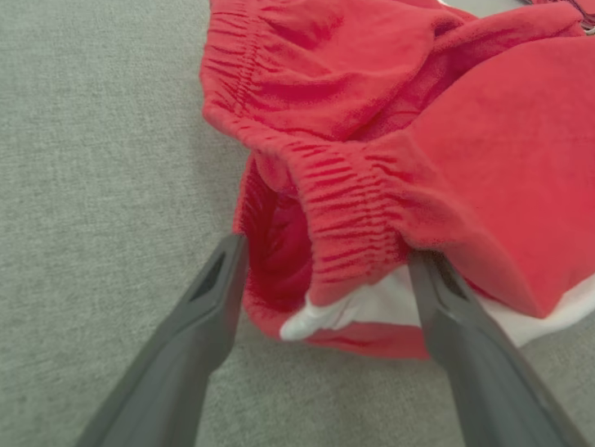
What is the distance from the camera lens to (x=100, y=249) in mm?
125

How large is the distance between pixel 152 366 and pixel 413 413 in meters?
0.084

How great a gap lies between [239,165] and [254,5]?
0.202 ft

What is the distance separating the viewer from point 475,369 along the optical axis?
70 millimetres

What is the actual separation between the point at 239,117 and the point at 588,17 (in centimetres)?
43.7

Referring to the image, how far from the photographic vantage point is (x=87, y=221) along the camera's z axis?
0.129 m

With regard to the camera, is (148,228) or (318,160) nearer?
(318,160)

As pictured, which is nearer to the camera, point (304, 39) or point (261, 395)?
point (261, 395)

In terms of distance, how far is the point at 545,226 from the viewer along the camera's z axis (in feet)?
0.553

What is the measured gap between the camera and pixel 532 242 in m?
0.161

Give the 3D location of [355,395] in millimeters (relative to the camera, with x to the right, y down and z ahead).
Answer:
(17, 50, 118)

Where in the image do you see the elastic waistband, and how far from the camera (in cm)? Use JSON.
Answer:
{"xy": [346, 209], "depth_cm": 9.0}

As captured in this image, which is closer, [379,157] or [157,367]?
[157,367]

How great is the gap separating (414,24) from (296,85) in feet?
0.233

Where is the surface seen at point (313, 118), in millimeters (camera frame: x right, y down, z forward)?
(6, -37, 139)

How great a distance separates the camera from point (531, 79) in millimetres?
183

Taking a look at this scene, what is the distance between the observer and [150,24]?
208 millimetres

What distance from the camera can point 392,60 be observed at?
0.159 meters
